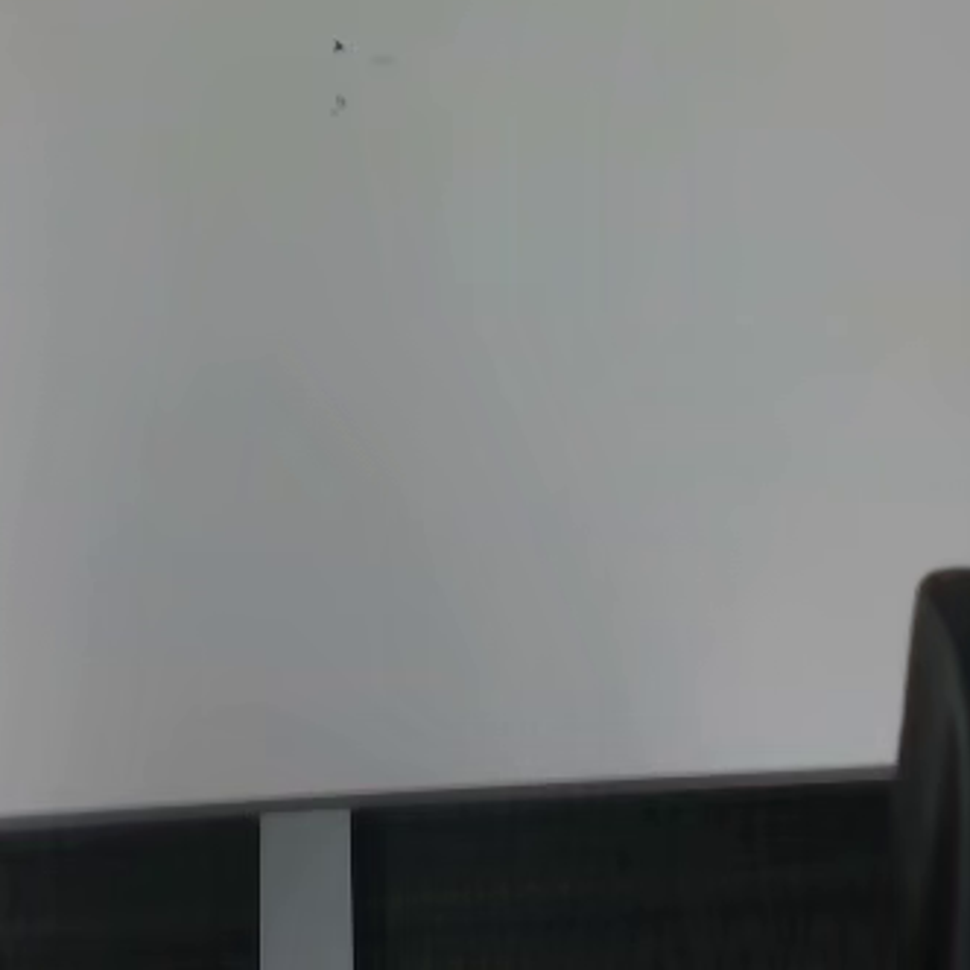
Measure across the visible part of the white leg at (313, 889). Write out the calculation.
Physical size ≈ 5.8 cm
Endpoints: (261, 889), (352, 889)
Size in the image = 352 - 261 = 91 px
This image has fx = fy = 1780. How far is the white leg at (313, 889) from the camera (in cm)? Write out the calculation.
Distance = focal length * physical size / size in the image = 1780 * 5.8 / 91 = 113.5 cm
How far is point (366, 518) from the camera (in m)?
0.477
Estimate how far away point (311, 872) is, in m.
1.163
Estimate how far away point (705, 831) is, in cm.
118.6
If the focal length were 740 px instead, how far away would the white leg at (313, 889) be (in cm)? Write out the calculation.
Distance = focal length * physical size / size in the image = 740 * 5.8 / 91 = 47.2 cm
